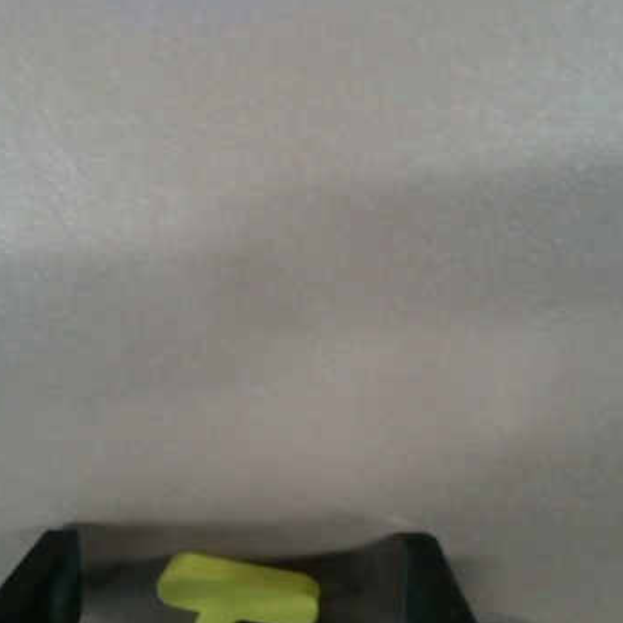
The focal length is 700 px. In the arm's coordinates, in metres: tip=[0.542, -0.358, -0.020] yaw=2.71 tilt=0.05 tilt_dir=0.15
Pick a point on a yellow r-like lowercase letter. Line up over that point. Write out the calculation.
Yellow r-like lowercase letter: at (241, 616)
Going straight down, the gripper lands at: (240, 581)
Offset right in the image ≈ 0.002 m
Offset up in the image ≈ 0.002 m
Image right, in the arm's axes = (cos(yaw), sin(yaw)) = (cos(2.71), sin(2.71)) = (-0.908, 0.418)
Image up, in the arm's axes = (-sin(yaw), cos(yaw)) = (-0.418, -0.908)
Move = offset right × image right + offset up × image up = 0.002 × (-0.908, 0.418) + 0.002 × (-0.418, -0.908) = (-0.003, -0.001) m
New position = tip + move = (0.542, -0.358) + (-0.003, -0.001) = (0.539, -0.359) m
Distance to move = √((-0.003)² + (-0.001)²) = 0.003 m
Lined up already (within 0.02 m)? 0.003 < 0.02, so yes
